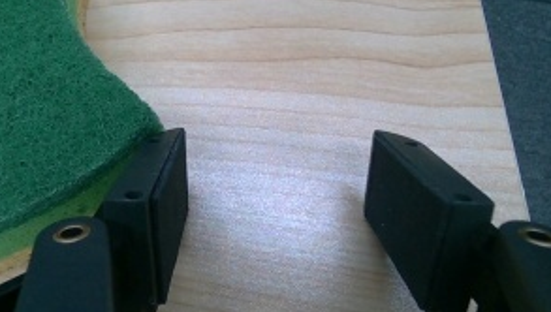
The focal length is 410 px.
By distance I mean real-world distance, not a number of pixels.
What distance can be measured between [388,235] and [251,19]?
92 millimetres

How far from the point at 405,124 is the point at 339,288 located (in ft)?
0.179

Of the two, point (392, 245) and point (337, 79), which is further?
point (337, 79)

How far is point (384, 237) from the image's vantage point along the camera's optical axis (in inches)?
3.62

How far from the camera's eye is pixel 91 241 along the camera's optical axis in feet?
0.197

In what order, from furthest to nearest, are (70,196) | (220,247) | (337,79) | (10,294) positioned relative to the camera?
(337,79) > (220,247) > (70,196) > (10,294)

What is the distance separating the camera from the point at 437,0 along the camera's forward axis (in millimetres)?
155

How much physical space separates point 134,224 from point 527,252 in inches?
2.39

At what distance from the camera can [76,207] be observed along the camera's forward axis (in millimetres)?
87

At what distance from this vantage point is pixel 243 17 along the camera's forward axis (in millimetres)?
145

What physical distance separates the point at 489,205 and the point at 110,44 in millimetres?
121

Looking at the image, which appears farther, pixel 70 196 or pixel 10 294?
pixel 70 196

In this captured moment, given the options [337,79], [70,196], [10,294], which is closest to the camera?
[10,294]

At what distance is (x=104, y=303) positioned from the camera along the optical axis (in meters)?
0.050

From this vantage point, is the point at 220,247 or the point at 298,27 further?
the point at 298,27

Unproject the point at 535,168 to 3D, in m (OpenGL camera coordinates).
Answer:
(0.592, -0.027, -0.981)

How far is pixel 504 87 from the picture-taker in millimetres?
1086

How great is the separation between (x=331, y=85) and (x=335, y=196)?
0.038m

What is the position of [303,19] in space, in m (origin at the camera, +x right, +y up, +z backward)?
(0.010, 0.049, -0.146)

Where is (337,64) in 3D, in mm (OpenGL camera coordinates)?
(20, 31, -138)

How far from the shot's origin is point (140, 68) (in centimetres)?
13.0

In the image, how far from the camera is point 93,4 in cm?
14.2
